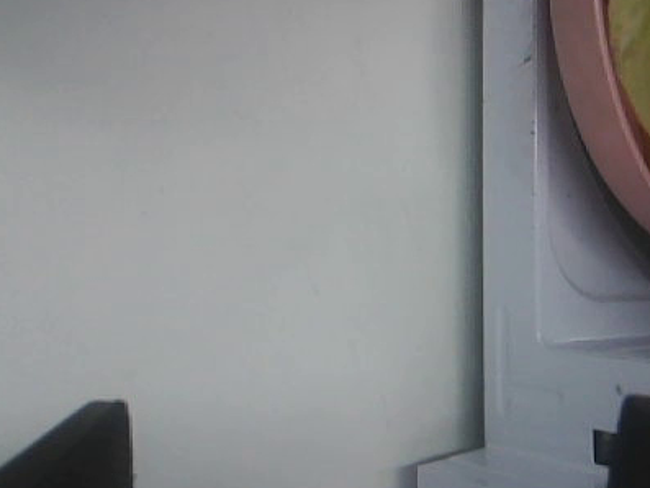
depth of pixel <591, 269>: 32.2 centimeters.
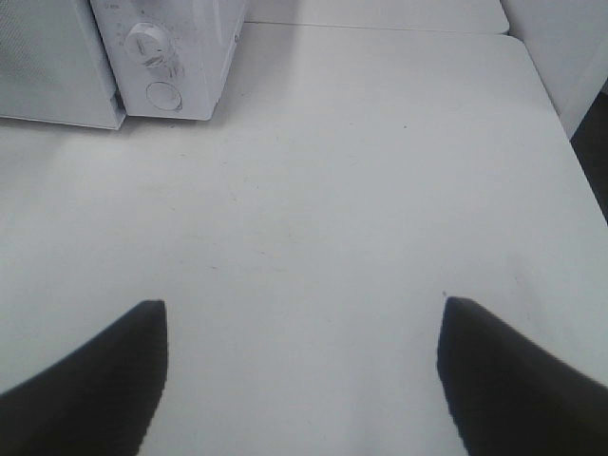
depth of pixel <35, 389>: 7.7 centimeters.
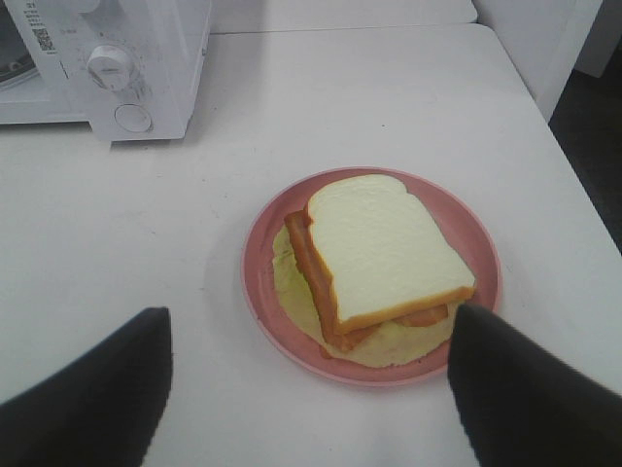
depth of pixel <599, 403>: 7.6 centimeters.
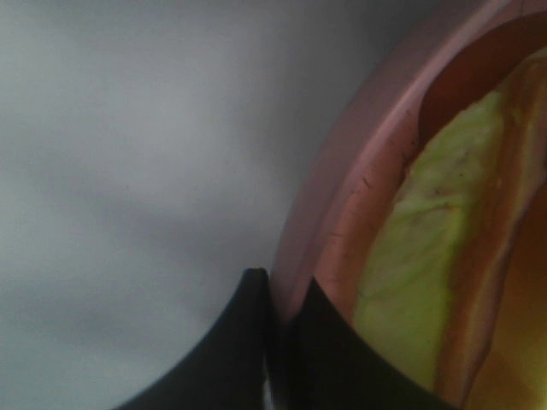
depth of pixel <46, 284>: 20.7 centimeters.
